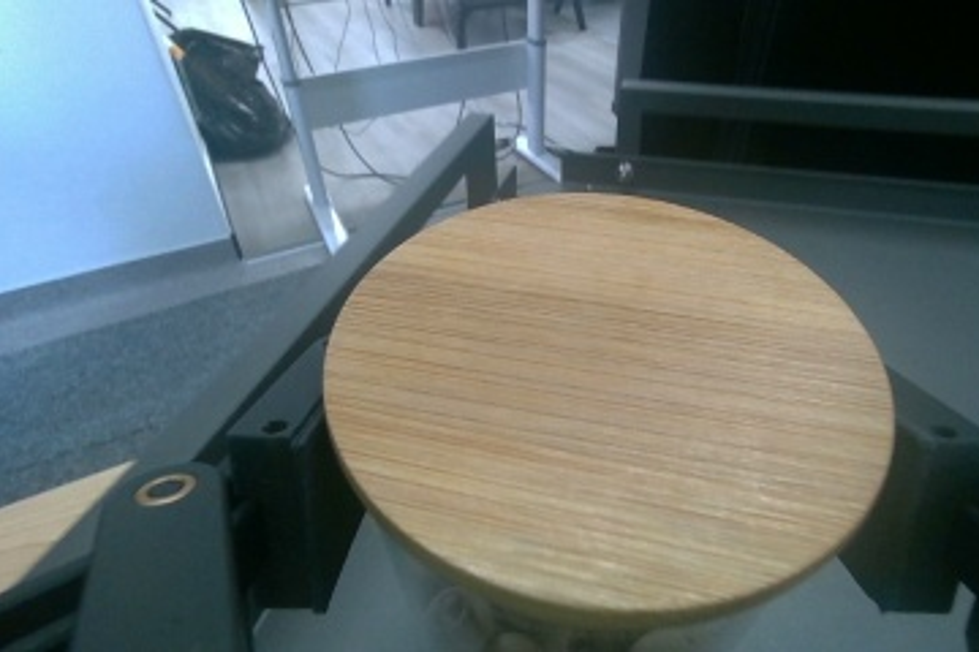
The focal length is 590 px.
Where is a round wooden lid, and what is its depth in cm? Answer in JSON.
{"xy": [610, 400], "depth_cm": 6.5}
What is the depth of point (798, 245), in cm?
27.9
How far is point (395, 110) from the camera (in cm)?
174.3
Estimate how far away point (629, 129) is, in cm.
31.0
